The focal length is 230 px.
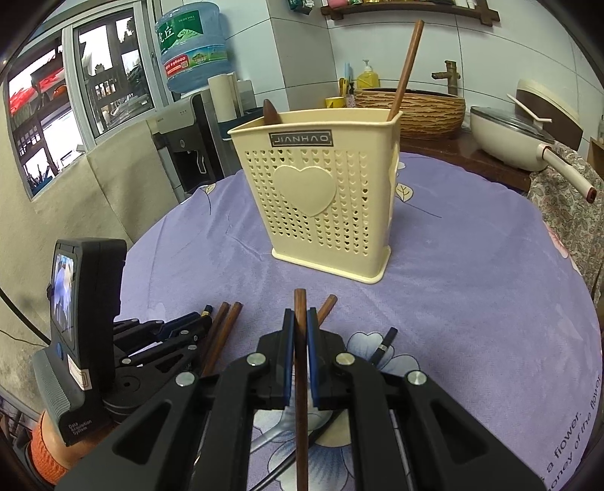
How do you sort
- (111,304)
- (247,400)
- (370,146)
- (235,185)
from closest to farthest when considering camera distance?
1. (247,400)
2. (111,304)
3. (370,146)
4. (235,185)

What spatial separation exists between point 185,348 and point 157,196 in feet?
3.208

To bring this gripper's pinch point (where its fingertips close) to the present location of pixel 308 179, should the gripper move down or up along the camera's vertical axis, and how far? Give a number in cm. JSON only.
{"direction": "up", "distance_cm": 9.6}

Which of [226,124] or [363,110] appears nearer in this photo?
[363,110]

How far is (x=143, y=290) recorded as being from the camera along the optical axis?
0.894 ft

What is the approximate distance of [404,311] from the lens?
0.192 metres

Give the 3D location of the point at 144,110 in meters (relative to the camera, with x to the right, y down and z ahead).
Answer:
(-0.709, -0.653, 0.703)

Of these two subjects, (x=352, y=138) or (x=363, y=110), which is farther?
(x=363, y=110)

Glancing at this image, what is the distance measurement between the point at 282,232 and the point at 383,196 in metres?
0.118

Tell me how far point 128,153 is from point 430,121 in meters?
1.086

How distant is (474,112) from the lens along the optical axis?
1.296ft

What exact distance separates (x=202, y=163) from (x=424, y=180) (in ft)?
2.474

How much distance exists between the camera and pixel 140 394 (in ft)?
0.261

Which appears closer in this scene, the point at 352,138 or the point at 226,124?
the point at 352,138

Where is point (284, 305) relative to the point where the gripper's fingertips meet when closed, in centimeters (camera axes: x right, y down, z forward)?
(-1.8, 1.2, 9.3)

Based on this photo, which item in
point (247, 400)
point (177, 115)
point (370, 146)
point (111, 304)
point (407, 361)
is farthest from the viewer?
point (177, 115)

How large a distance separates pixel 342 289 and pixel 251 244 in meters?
0.141

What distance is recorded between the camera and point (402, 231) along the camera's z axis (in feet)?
0.890

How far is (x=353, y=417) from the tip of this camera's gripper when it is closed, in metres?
0.077

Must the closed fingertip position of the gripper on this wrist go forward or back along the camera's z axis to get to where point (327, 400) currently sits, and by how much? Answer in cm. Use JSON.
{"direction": "back", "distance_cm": 6.5}

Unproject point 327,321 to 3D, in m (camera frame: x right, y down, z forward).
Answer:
(0.023, 0.059, 0.202)

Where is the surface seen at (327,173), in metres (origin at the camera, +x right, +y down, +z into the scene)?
(0.019, -0.061, 0.163)

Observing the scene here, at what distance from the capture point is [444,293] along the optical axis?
19.4cm

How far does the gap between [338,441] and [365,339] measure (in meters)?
0.088

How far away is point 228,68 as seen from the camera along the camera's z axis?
644mm

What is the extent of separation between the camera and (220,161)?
0.744 metres

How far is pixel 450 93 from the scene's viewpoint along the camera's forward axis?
1.885 feet
